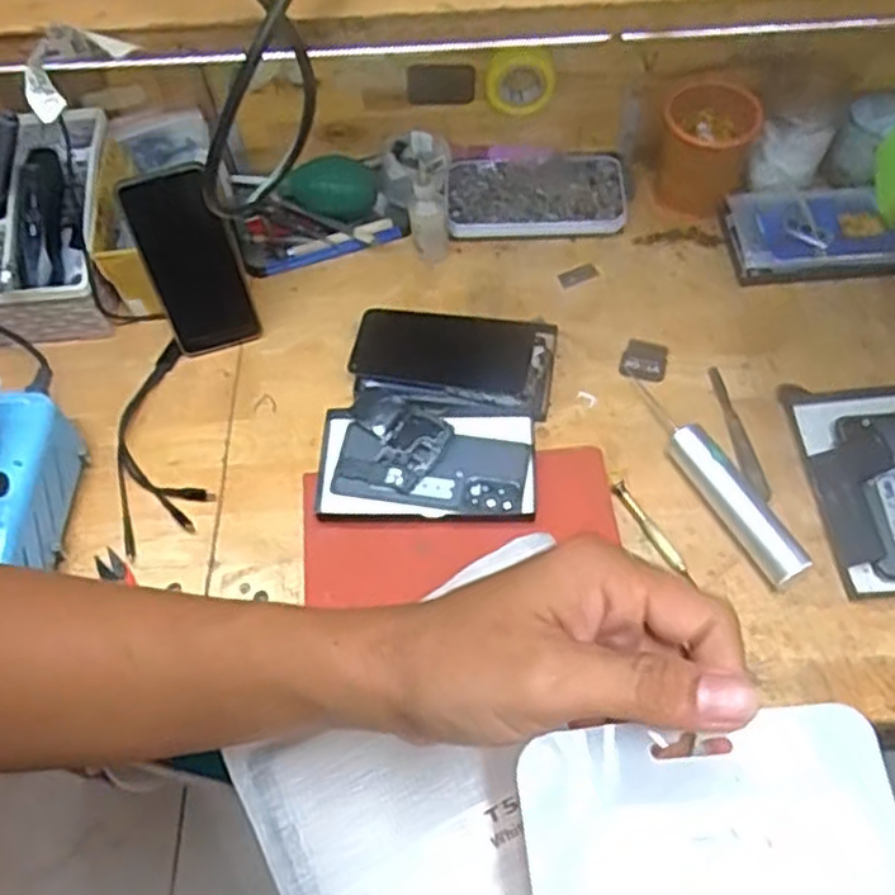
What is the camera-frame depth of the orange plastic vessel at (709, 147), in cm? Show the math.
Edges: (709, 78), (709, 216)
Actual size parallel to the image plane ≈ 13.0 cm
Size in the image = 216 − 78 = 138 px
Focal length ≈ 860 px
Distance = focal length × actual size / size in the image = 860 × 13.0 / 138 = 81.0 cm
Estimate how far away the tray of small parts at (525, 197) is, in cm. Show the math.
Edges: (447, 199), (625, 193)
Actual size parallel to the image plane ≈ 17.7 cm
Size in the image = √((625 − 447)² + (199 − 193)²) = 178 px
Distance = focal length × actual size / size in the image = 860 × 17.7 / 178 = 85.5 cm
